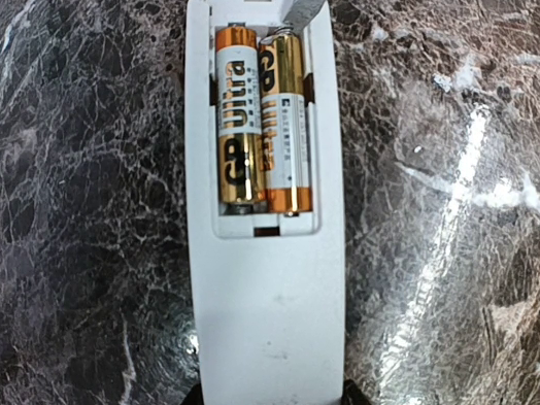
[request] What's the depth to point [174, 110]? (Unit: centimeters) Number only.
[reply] 10.0
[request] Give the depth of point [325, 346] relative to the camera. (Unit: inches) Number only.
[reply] 3.1
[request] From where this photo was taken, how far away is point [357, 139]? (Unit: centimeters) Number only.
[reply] 9.7
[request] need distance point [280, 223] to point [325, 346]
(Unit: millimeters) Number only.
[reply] 31
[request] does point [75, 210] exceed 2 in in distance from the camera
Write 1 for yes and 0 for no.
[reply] 1
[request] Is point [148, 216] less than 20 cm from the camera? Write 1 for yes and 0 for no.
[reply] 1
